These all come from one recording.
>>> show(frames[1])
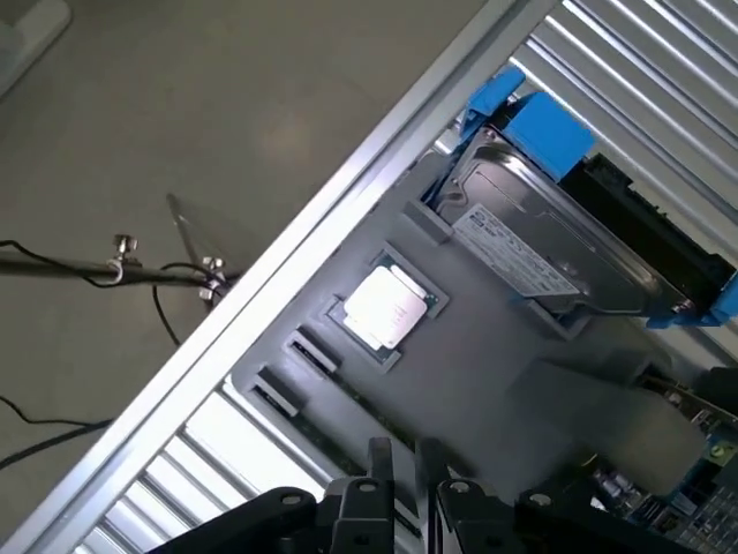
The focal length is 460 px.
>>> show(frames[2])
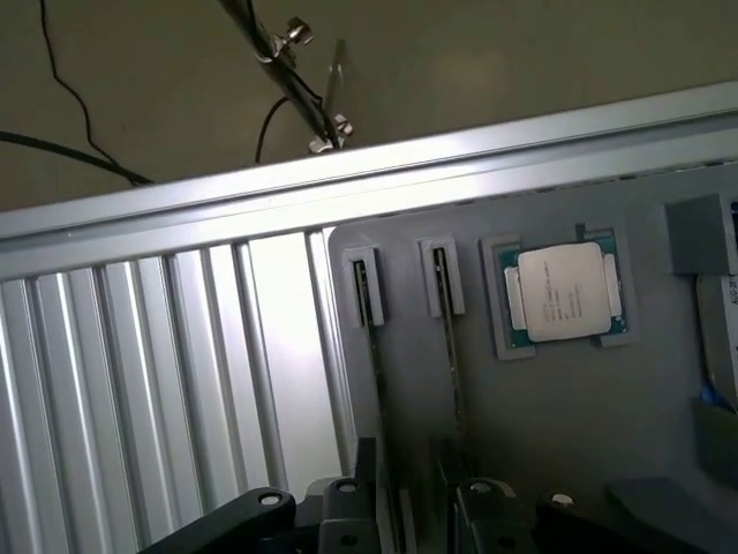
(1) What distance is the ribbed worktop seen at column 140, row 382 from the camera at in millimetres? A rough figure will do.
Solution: 248 millimeters.
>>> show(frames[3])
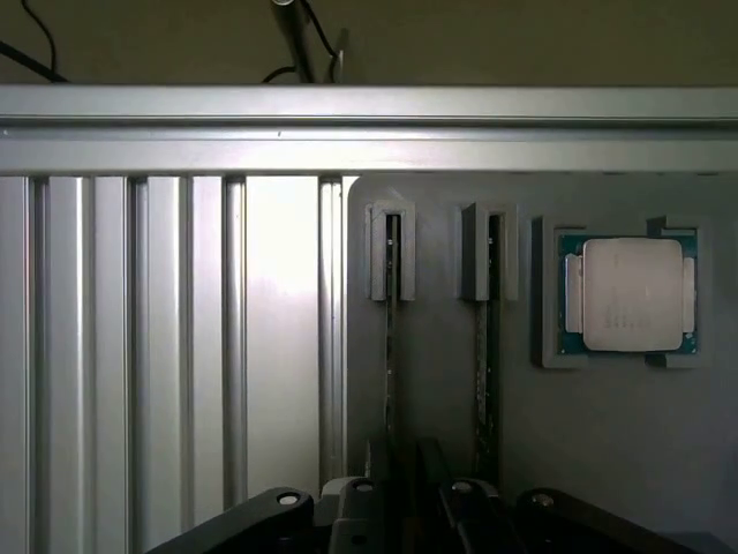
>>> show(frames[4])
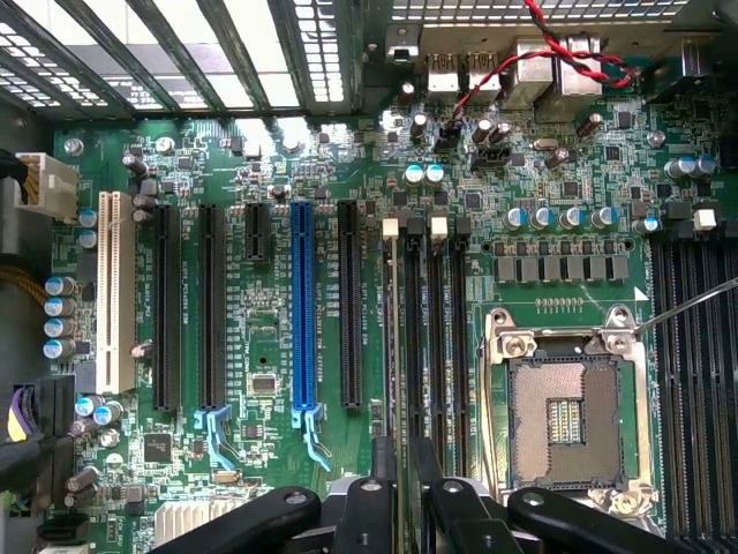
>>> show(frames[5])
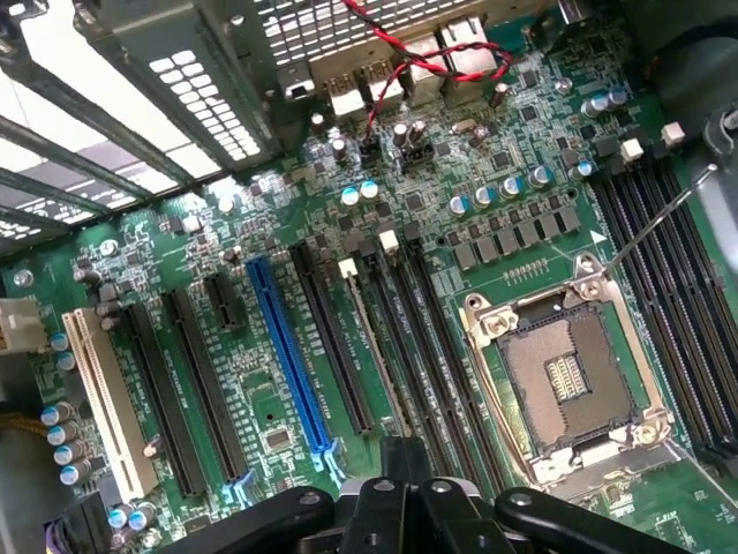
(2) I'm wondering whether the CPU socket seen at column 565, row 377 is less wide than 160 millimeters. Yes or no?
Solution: Yes.
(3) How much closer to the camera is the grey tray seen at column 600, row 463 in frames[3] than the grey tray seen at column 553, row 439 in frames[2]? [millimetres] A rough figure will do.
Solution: 39 millimeters.
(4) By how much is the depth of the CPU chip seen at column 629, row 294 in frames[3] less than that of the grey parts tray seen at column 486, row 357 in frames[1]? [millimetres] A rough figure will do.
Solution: 130 millimeters.
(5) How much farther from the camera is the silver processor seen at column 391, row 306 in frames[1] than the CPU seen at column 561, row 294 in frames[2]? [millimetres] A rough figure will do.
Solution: 81 millimeters.
